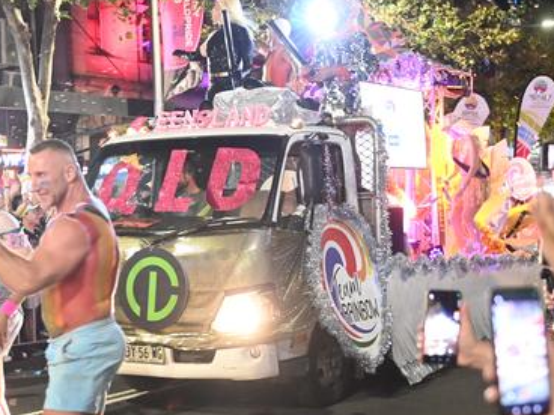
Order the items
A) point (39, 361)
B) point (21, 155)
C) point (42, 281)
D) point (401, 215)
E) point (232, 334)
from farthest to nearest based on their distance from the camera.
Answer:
point (21, 155) → point (39, 361) → point (401, 215) → point (232, 334) → point (42, 281)

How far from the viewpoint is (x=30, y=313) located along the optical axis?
1266 cm

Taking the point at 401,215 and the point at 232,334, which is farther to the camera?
the point at 401,215

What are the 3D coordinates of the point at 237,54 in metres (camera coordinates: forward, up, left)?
(10.46, 1.53, 0.40)

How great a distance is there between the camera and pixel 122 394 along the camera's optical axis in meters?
9.48

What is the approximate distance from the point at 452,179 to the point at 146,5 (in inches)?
622

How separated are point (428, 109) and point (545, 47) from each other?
71.0ft

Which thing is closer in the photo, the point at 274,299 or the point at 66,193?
the point at 66,193

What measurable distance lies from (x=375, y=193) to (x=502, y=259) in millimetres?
1742

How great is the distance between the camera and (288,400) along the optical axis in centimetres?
890

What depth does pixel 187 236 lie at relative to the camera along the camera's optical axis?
8.03 meters

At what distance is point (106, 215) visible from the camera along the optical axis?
5004 millimetres

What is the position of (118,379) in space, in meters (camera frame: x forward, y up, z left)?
(10.22, -1.68, 1.55)

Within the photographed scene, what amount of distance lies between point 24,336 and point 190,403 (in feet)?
13.9

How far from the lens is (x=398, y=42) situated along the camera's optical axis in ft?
45.3

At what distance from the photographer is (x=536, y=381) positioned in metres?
2.01

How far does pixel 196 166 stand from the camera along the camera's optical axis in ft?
27.9

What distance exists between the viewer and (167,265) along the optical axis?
784 centimetres

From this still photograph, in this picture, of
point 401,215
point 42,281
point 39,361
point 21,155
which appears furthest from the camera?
point 21,155

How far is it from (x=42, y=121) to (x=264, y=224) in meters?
9.08

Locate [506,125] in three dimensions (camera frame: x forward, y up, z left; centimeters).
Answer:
(3320, 263, -736)

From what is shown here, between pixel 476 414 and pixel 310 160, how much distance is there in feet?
8.02
